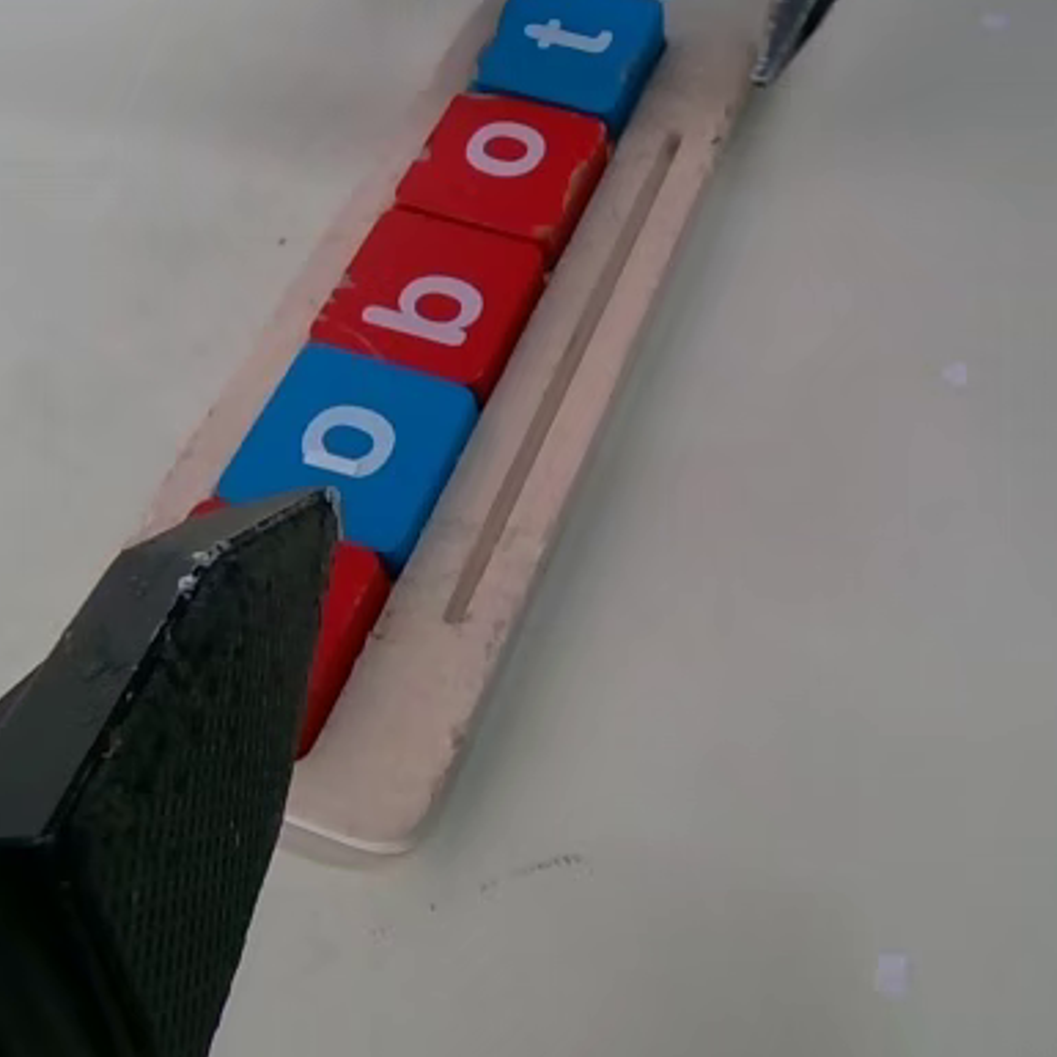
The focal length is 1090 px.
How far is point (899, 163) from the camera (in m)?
0.20
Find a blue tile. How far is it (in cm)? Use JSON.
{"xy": [355, 426], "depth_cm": 16.5}
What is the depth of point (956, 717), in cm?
14.9
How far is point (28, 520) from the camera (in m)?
0.16
